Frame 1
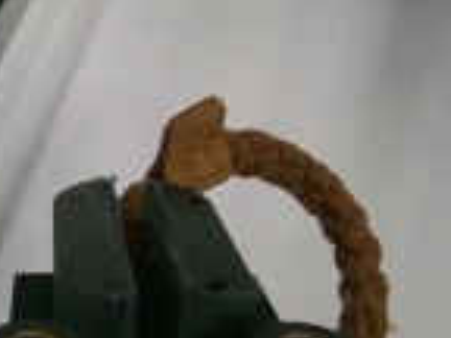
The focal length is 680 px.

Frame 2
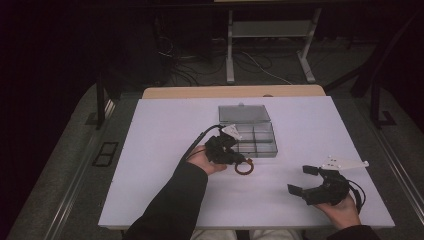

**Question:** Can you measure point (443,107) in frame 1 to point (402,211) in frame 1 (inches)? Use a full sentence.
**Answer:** Point (443,107) in frame 1 and point (402,211) in frame 1 are 1.6 in apart.

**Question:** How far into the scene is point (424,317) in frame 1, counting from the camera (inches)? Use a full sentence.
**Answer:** Seen from the camera, point (424,317) in frame 1 lies at a depth of 7.8 in.

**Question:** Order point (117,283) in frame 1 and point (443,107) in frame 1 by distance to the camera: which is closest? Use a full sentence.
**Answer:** Between point (117,283) in frame 1 and point (443,107) in frame 1, the lens is nearest to point (117,283) in frame 1.

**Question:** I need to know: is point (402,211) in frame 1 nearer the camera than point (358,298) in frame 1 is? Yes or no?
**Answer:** no

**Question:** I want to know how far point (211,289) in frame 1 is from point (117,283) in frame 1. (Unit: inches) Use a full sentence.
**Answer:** Point (211,289) in frame 1 and point (117,283) in frame 1 are 0.4 in apart.

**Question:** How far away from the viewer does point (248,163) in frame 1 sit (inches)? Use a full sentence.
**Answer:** The estimated depth of point (248,163) in frame 1 from the camera is 4.0 in.

